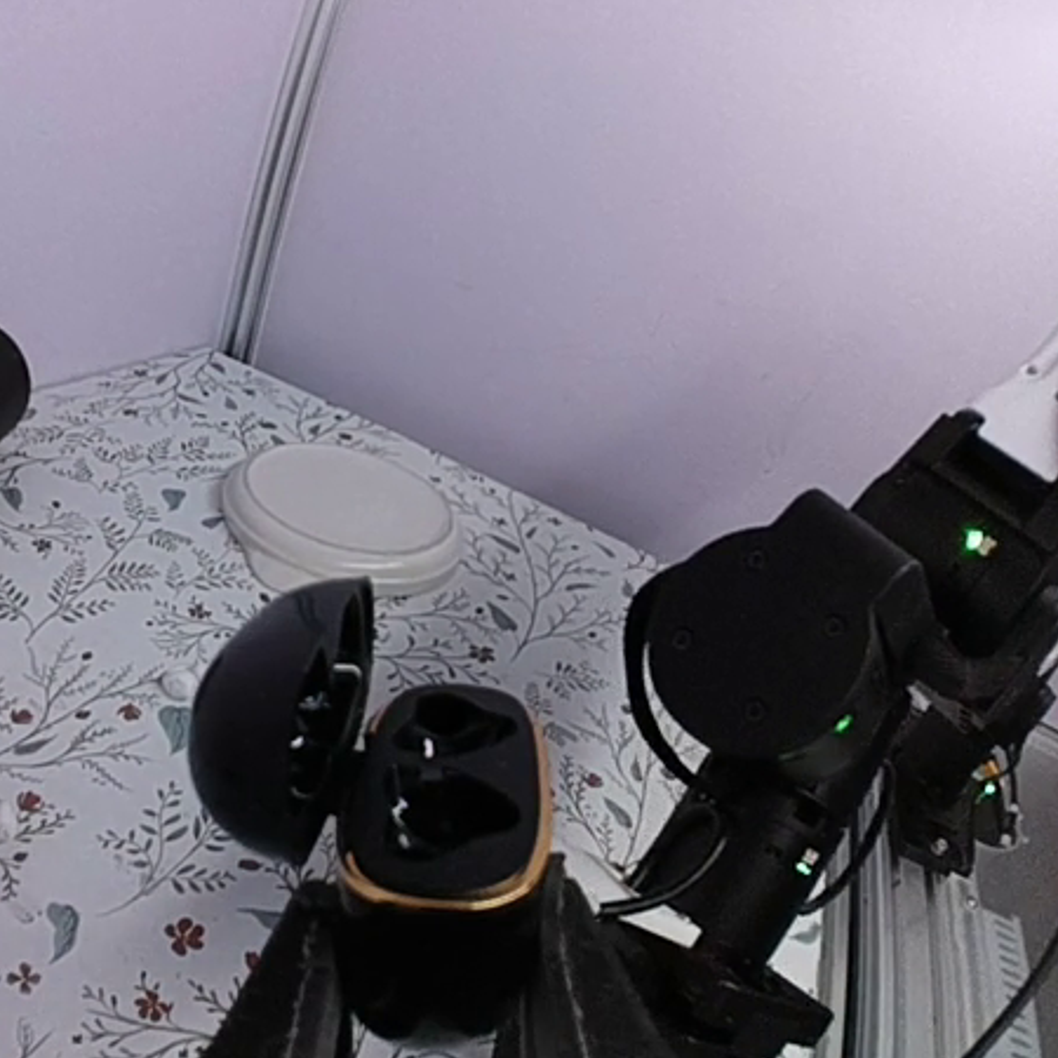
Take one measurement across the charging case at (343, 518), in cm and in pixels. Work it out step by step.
Actual size: about 17.0 cm
Edges: (225, 513), (458, 524)
Size in pixels = sqrt((458 - 225)^2 + (524 - 513)^2) = 233 px
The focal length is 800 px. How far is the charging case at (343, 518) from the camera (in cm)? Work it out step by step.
Distance = focal length * actual size / size in pixels = 800 * 17.0 / 233 = 58.4 cm
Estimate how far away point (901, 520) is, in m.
0.238
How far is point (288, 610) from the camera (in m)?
0.091
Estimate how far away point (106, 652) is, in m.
0.408
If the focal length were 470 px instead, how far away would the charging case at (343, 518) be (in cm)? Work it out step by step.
Distance = focal length * actual size / size in pixels = 470 * 17.0 / 233 = 34.3 cm
